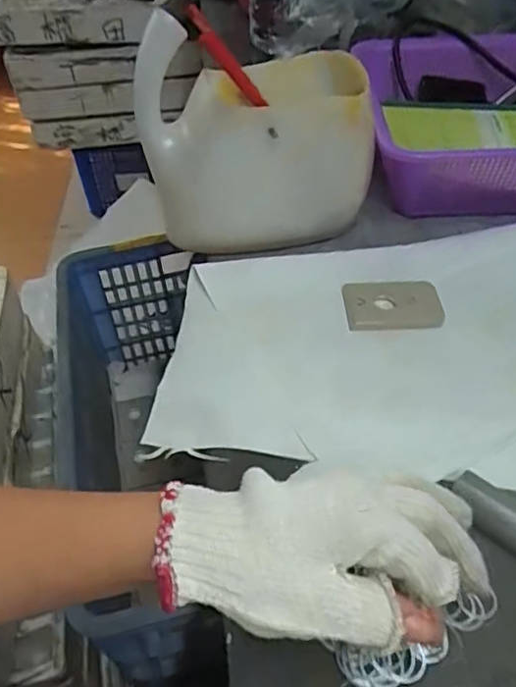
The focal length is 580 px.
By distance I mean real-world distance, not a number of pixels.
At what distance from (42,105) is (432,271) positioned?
134.6 cm

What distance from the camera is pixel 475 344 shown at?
0.465 m

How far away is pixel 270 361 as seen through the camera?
1.441ft

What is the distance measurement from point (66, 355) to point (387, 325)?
48.2 centimetres

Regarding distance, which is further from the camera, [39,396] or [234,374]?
[39,396]

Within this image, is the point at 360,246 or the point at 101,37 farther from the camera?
the point at 101,37

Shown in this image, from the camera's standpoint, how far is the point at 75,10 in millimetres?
1318

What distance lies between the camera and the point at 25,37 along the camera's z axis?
4.440ft

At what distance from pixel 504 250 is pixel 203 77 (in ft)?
0.996

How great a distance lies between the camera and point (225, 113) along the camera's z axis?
1.459 ft

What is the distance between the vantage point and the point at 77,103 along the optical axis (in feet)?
4.927

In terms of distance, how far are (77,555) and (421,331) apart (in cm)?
31.0

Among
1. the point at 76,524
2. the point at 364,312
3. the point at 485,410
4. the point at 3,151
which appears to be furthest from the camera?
the point at 3,151

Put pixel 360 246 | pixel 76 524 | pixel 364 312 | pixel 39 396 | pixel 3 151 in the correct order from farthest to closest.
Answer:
pixel 3 151 → pixel 39 396 → pixel 360 246 → pixel 364 312 → pixel 76 524

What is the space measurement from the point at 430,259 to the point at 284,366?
7.27 inches

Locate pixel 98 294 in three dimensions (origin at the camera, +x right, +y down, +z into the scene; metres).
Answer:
(-0.224, -0.069, 0.804)

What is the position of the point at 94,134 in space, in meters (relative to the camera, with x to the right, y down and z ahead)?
(-0.441, -0.563, 1.526)

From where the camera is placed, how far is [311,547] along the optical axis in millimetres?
261

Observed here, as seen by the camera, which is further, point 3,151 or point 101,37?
point 3,151

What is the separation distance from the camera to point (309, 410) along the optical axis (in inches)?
16.29

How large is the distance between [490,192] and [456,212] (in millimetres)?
37

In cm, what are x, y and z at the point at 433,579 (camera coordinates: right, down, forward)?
(7.9, 10.6, 26.9)

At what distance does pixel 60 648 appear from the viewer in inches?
23.36
